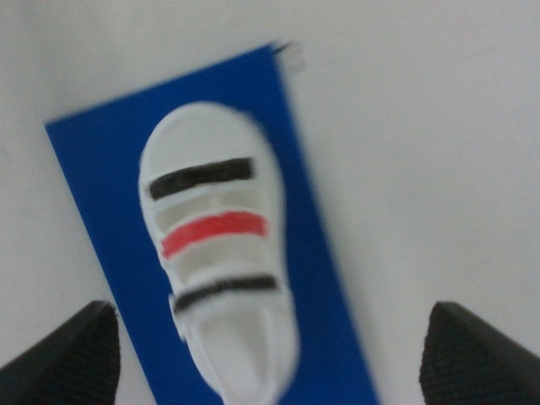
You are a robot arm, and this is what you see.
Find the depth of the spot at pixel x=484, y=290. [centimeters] It's 23.7 centimeters away.
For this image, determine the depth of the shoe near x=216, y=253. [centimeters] Looks like 19.1 centimeters.
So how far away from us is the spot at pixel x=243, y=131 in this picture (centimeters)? I'd say 21.0 centimeters.
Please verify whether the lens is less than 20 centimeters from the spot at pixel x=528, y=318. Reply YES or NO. NO.
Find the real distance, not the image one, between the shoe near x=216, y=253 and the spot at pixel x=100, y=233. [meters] Around 0.063 meters.
